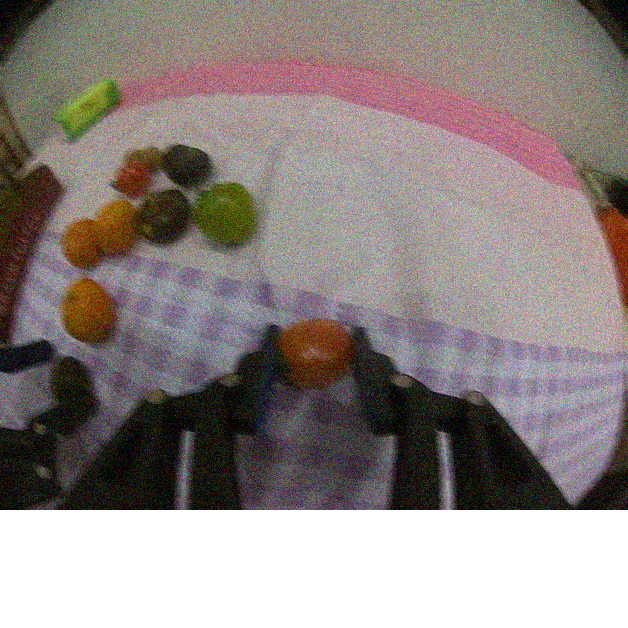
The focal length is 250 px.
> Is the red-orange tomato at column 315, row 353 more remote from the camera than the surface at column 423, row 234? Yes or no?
No
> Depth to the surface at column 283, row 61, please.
33.6 cm
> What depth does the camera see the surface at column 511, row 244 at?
16.3 cm
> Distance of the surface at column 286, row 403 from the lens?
10.6 cm
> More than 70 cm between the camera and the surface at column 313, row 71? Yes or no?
No
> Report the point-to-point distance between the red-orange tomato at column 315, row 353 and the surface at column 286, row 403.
3.8 cm
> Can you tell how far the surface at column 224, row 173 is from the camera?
18.5 cm
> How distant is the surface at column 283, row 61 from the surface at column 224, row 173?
31.0 cm
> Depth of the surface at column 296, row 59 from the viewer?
33.3 cm
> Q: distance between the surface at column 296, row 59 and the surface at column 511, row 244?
41.6 cm
